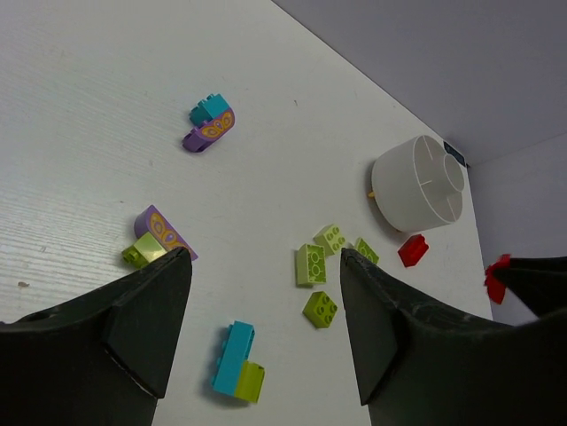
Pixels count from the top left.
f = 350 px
**State whether the fingertips appear to the right or left of the lime brick at (x=320, y=310) in the image.
Options: right | left**
left

**The lime brick at (x=320, y=310) stays put; if you carried the purple brick at (x=201, y=137) there, would you move it right or left across the image?
Options: left | right**
right

**To reach the lime brick at (x=320, y=310) in this image, which way should the purple brick at (x=201, y=137) go vertically?
Options: up | down**
down

